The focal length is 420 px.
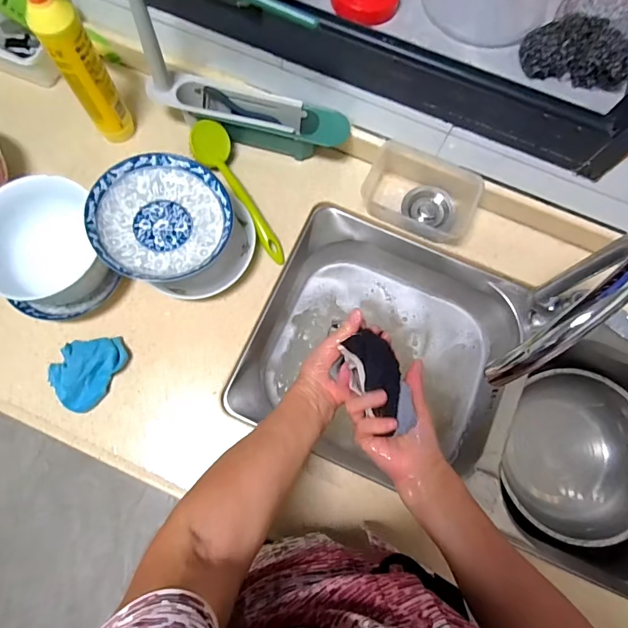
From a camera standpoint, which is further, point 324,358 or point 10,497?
point 10,497

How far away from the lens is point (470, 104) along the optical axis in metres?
0.56

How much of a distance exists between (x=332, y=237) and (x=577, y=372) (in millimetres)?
478

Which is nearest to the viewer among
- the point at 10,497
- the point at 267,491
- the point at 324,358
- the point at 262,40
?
the point at 267,491

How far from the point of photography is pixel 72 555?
3.627ft

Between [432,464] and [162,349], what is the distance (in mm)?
400

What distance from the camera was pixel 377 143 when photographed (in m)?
0.67

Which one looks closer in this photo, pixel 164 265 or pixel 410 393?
pixel 410 393

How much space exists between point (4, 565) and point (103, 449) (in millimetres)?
1014

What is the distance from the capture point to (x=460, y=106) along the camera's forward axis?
1.859 ft

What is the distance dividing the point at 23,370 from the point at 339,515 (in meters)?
0.49

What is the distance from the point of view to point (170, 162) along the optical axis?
22.62 inches

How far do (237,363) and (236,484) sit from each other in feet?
0.90

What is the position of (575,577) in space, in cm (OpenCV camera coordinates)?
(34.8, 35.2, 56.3)

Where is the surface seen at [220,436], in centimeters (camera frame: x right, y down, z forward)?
(-13.3, 17.3, 58.4)

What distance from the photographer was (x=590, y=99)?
603 mm

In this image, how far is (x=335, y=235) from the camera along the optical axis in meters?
0.69

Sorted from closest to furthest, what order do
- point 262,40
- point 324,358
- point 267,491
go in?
point 267,491 < point 324,358 < point 262,40

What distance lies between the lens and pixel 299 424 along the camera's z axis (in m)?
0.45

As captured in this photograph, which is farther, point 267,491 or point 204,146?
point 204,146

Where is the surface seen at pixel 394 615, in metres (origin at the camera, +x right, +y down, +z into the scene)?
(0.054, 0.204, 0.279)

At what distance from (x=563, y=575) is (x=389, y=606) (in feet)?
1.39

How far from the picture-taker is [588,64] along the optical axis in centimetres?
56.0
